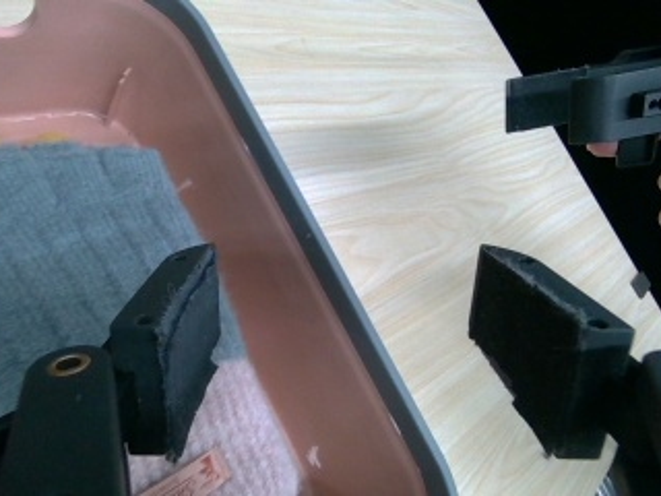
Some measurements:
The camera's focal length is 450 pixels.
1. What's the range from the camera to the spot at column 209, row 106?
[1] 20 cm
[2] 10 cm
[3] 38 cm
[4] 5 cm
1
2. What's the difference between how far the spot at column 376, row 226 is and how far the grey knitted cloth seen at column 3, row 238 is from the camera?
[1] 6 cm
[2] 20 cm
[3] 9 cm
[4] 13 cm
2
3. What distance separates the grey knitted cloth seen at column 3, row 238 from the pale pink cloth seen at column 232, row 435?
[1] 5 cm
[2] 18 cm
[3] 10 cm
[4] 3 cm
3
